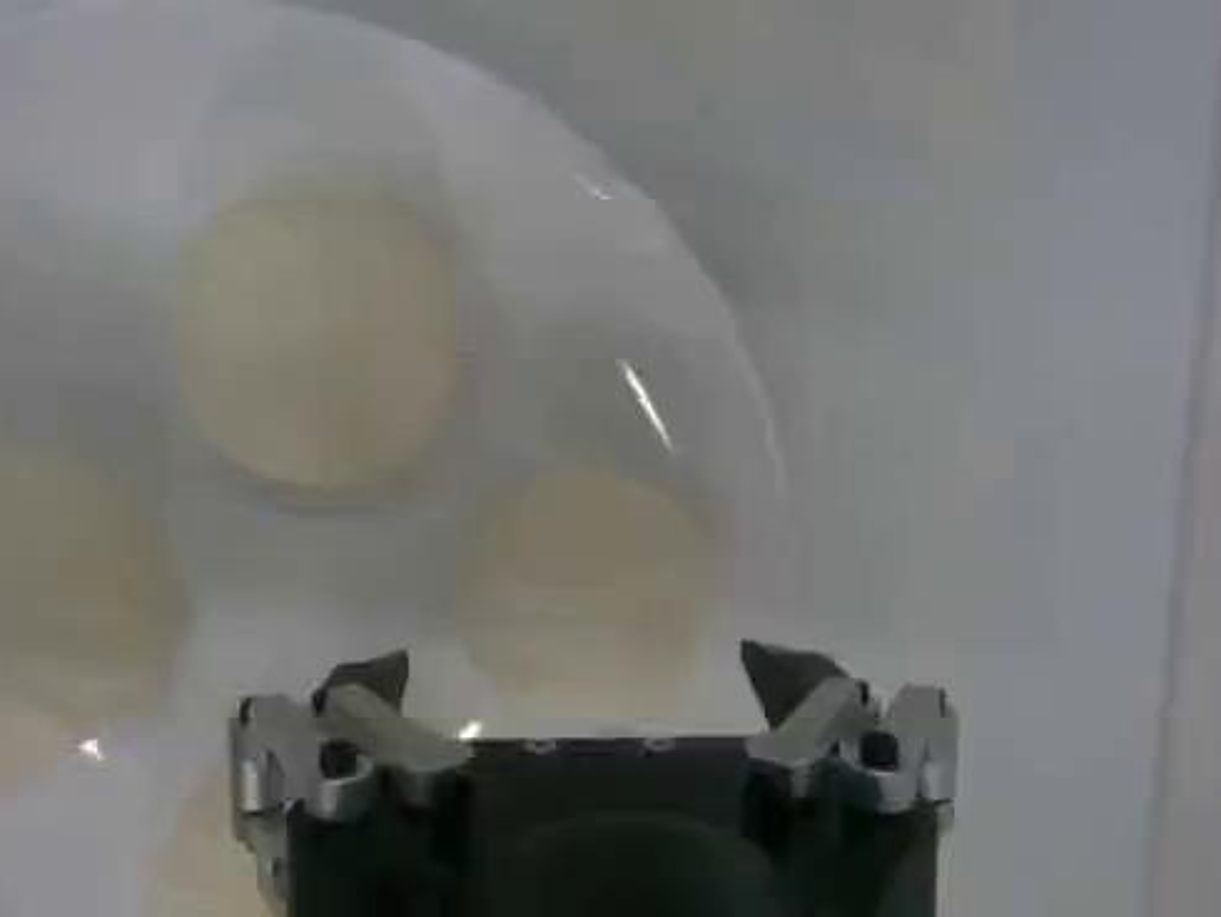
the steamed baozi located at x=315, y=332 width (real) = 7.5 centimetres
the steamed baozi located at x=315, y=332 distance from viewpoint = 22.9 centimetres
